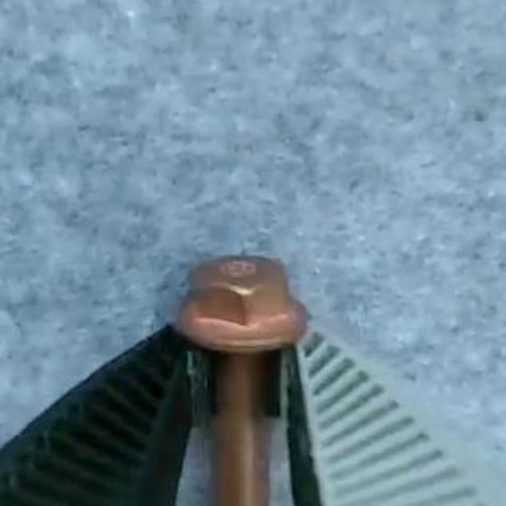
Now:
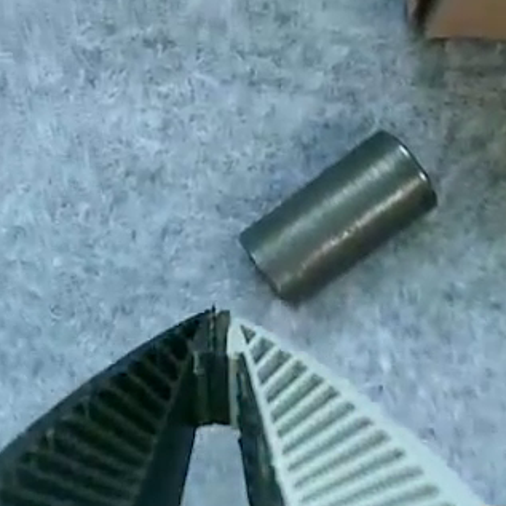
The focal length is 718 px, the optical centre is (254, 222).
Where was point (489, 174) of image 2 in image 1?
out of view
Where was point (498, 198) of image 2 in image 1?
out of view
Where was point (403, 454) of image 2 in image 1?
on the gripper
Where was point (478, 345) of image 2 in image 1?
out of view
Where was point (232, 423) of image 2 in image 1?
on the gripper
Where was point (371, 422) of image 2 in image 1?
on the gripper
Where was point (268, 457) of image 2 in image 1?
on the gripper
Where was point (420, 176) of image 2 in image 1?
out of view
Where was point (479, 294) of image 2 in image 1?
out of view
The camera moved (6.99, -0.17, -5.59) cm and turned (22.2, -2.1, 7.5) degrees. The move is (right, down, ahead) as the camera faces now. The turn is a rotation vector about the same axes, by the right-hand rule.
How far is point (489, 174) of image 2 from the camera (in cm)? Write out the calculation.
Match in image 1: out of view, so can't triangulate
Estimated depth ≈ 13.8 cm
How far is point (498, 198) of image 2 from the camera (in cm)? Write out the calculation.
Match in image 1: out of view, so can't triangulate
Estimated depth ≈ 13.8 cm
